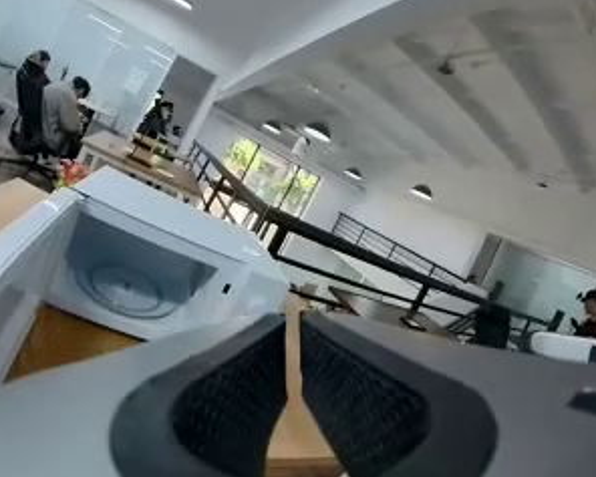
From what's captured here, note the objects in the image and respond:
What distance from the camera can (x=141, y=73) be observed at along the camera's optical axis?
437.9 cm

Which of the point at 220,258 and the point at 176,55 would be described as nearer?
the point at 220,258

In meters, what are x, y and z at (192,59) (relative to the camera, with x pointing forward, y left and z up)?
(4.589, 1.920, 3.125)

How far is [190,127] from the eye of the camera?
5.072 meters

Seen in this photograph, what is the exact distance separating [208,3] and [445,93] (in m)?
4.431

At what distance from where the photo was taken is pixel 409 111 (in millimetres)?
5122

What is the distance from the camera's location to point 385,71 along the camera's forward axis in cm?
422.2

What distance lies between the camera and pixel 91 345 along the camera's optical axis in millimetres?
500

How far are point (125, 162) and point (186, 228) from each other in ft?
5.840

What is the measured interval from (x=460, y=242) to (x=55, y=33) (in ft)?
28.993

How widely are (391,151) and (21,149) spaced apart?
641.2 centimetres

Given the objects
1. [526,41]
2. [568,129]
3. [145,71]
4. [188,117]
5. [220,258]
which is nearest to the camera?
[220,258]

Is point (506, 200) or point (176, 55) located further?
point (506, 200)

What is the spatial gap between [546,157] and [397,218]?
126.48 inches

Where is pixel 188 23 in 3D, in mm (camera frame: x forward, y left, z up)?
(4268, 1979, 3717)

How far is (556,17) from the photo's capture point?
1.793m

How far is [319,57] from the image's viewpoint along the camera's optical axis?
2001mm

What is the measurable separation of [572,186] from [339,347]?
693.5 cm

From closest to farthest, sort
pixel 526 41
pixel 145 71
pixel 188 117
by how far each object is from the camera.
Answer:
pixel 526 41 → pixel 145 71 → pixel 188 117

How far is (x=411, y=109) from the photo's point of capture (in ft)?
16.563

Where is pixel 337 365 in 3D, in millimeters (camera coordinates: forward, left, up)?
(98, -12, -41)

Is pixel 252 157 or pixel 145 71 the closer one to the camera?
pixel 145 71

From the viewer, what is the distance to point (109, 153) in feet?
6.233
